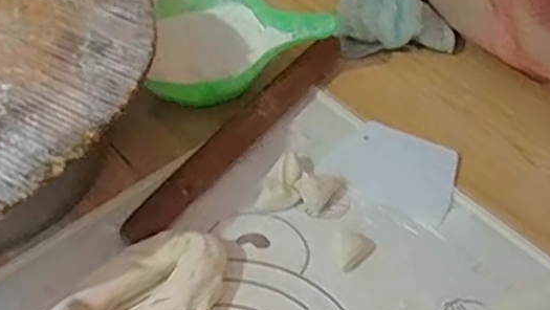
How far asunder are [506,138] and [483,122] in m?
0.028

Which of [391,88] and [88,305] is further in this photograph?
[391,88]

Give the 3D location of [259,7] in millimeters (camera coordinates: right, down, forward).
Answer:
(-15, -148, 680)

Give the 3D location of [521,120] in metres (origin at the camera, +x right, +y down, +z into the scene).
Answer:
(0.230, -0.032, 0.613)

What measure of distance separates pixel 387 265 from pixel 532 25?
0.242 metres

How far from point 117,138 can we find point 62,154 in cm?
19.5

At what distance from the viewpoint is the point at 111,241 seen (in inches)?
22.44

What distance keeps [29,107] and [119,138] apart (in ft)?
0.538

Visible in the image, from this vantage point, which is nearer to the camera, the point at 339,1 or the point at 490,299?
the point at 490,299

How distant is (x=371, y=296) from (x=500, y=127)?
0.216 metres

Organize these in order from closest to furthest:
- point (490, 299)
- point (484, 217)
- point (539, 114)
point (490, 299) < point (484, 217) < point (539, 114)

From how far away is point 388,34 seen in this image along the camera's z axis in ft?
2.247

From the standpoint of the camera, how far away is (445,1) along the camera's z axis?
719 mm

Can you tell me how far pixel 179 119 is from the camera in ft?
2.105

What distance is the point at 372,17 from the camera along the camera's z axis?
701 millimetres

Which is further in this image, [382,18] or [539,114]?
[382,18]

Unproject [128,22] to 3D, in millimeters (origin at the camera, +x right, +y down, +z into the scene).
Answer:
(-115, -105, 549)

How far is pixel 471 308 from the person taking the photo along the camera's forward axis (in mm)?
487

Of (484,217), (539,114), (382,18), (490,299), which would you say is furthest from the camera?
(382,18)

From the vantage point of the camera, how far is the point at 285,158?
57.9 cm

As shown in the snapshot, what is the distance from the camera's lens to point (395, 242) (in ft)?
1.741

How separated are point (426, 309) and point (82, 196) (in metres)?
0.314

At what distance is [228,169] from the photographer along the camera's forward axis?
1.960 ft
